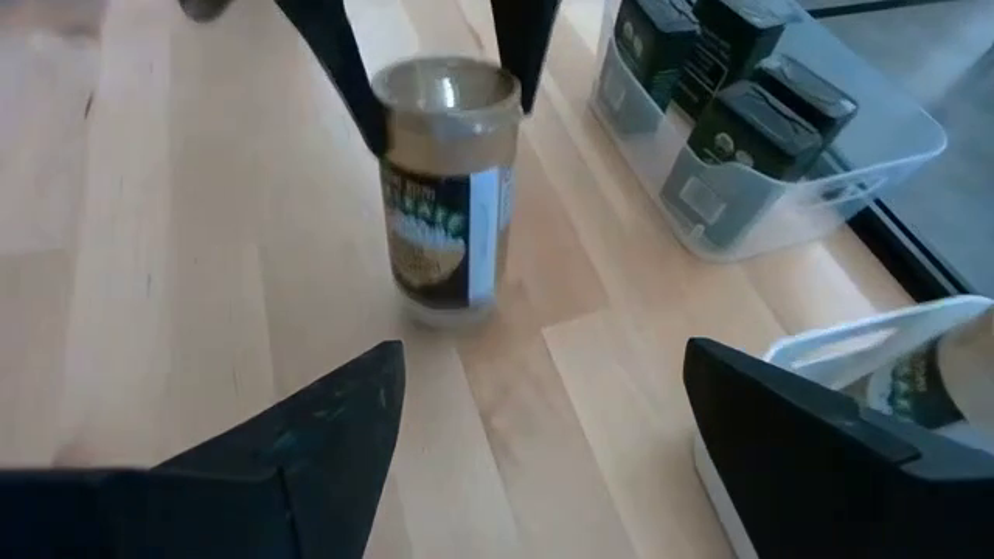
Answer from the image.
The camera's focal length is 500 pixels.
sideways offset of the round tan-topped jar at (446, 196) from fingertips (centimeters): left 3.0
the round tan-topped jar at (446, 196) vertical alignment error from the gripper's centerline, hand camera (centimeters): up 1.7
